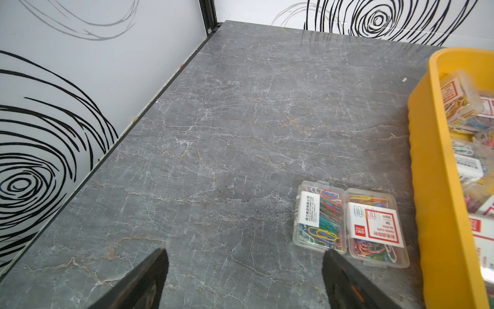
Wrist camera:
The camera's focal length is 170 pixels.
<question>how far forward along the gripper's axis is the shallow yellow plastic tray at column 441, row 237 relative to the finger tips
Measure in cm.</question>
<answer>4.3</answer>
<question>My fingers vs the shallow yellow plastic tray: how far apart, left to right, in cm?</question>
<answer>right 17.3</answer>
